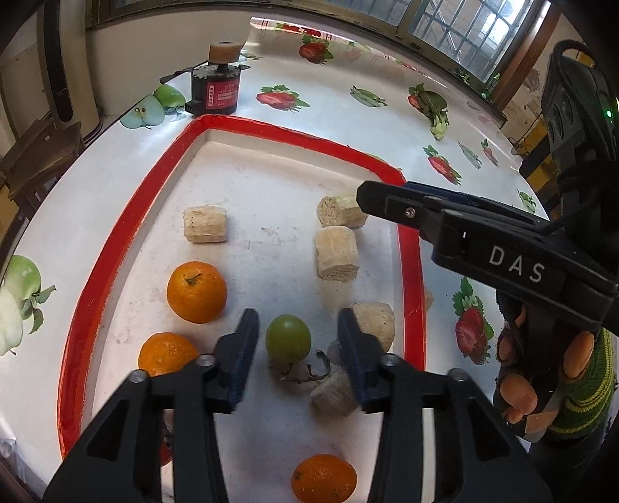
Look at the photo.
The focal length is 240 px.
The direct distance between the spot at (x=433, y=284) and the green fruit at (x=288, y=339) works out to 14.9 cm.
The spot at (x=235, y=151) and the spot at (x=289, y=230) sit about 10.0 cm from each other.
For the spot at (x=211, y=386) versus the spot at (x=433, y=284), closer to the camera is the spot at (x=211, y=386).
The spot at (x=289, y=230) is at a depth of 17.8 cm.
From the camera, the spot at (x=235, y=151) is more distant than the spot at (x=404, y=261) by 2.9 cm.
